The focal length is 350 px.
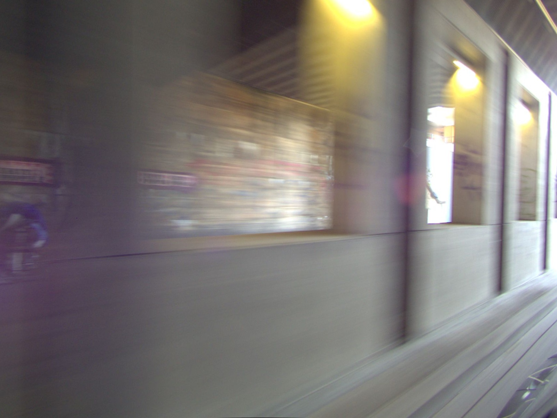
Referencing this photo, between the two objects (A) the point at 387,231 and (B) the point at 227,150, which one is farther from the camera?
(B) the point at 227,150

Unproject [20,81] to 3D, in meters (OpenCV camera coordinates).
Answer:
(-1.08, -0.52, 1.39)

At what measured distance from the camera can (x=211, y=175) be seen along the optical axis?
9.31m

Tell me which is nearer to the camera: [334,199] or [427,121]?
[334,199]

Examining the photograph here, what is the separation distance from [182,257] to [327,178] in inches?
203

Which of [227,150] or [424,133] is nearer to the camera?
[424,133]

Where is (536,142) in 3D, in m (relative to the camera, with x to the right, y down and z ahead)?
(5.25, -1.30, 7.29)

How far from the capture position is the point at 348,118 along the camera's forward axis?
10.3ft

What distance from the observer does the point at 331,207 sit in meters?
3.27

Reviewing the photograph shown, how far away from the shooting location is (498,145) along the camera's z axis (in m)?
5.71

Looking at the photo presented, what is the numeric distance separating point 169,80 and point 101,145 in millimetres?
6614

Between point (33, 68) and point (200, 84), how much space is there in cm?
72

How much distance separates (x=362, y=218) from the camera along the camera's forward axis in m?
3.02

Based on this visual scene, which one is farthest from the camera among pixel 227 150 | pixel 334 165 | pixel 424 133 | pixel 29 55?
pixel 227 150

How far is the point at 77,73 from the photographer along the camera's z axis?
155cm

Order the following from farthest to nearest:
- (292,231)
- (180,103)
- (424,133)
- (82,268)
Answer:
1. (82,268)
2. (424,133)
3. (292,231)
4. (180,103)

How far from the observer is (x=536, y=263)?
7.14 metres

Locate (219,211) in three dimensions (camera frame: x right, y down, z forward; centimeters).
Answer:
(-164, 7, 948)

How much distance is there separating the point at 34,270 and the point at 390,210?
581 centimetres

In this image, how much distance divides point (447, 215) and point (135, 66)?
5150 mm

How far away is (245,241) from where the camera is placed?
33.2 ft

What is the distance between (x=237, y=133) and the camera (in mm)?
9832

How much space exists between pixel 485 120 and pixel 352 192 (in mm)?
3339
